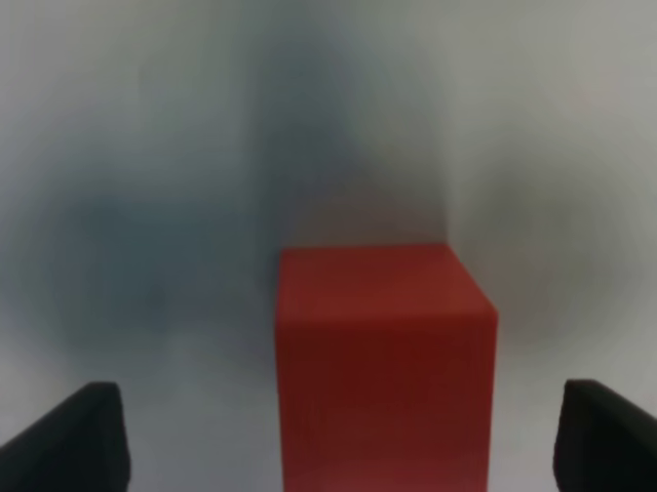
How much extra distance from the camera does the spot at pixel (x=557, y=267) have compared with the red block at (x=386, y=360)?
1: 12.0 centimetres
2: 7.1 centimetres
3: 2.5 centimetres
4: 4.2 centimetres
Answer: 4: 4.2 centimetres
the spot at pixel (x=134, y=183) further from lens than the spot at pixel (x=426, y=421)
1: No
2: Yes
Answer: 2: Yes
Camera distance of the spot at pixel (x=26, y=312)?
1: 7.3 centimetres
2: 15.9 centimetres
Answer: 2: 15.9 centimetres
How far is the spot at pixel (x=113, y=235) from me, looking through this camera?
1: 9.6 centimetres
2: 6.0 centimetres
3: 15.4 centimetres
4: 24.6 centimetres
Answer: 3: 15.4 centimetres
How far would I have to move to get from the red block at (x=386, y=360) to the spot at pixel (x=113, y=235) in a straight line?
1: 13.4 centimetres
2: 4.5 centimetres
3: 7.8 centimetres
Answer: 3: 7.8 centimetres
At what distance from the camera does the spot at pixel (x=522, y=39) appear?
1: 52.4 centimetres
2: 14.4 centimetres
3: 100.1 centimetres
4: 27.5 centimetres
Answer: 2: 14.4 centimetres
